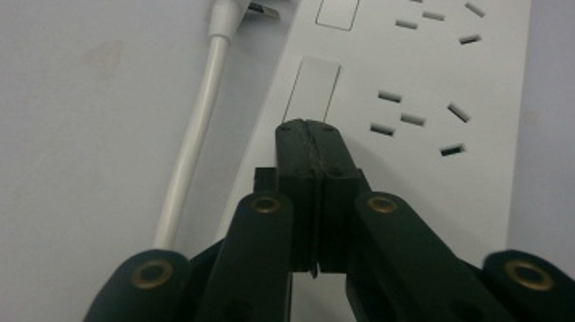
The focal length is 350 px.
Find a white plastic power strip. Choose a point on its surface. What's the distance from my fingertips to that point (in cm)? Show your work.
Where the fingertips would meet: at (300, 148), depth ≈ 11.2 cm
White plastic power strip: at (403, 61), depth ≈ 12.7 cm
Forward = object depth − fingertip depth = 12.7 − 11.2 = 1.5 cm
Right of the fingertips ≈ 3.8 cm
Down from the fingertips ≈ -3.1 cm
Distance = √(forward² + right² + down²) = √(1.5² + 3.8² + (-3.1)²) = 5.1 cm
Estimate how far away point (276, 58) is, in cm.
16.0
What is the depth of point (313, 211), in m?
0.077
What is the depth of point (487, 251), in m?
0.103
